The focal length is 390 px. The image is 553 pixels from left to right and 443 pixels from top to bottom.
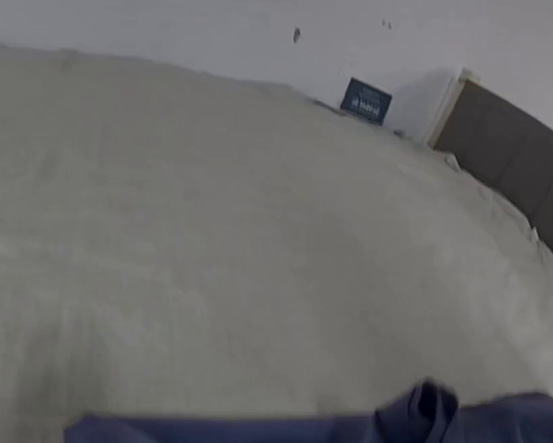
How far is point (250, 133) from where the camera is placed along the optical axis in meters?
0.587

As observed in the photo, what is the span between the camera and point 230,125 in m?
0.585

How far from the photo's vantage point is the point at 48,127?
14.59 inches

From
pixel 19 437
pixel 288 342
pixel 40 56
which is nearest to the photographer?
pixel 19 437

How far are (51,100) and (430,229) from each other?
57.1 centimetres

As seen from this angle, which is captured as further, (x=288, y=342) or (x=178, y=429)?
(x=288, y=342)

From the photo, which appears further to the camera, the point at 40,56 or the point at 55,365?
the point at 40,56

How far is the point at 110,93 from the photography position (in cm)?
54.6

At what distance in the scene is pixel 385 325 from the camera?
32.7 cm

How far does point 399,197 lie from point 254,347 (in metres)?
0.472

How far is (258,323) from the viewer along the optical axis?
25.5 centimetres

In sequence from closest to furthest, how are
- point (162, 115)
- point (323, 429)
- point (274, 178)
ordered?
1. point (323, 429)
2. point (274, 178)
3. point (162, 115)

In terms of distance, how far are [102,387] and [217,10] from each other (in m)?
1.081

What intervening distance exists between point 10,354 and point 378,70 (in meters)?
1.339

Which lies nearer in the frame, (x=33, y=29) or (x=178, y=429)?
(x=178, y=429)

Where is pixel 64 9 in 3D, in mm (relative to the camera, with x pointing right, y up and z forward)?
(-501, 610, 849)

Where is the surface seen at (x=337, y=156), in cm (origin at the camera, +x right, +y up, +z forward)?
(10.8, 11.3, 67.3)

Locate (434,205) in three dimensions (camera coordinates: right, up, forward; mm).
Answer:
(296, 41, 703)

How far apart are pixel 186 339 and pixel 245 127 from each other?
45.1 centimetres

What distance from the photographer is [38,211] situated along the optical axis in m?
0.250

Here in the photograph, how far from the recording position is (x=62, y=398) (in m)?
0.148

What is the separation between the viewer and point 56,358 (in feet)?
0.537

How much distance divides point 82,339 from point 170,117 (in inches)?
15.88
